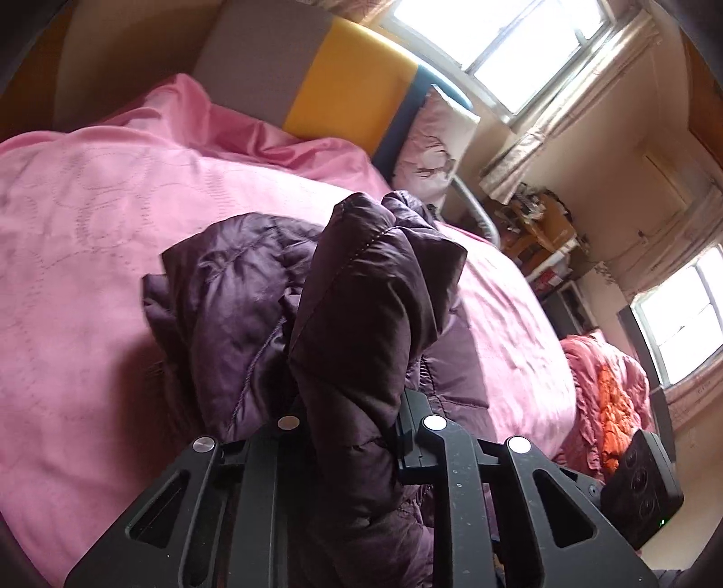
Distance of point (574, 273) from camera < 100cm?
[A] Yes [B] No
B
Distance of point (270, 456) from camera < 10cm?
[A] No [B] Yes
B
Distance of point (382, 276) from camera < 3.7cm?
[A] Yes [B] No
B
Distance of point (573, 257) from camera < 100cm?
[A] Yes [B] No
B
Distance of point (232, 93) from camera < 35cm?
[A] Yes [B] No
B
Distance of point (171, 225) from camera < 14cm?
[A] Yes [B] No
B
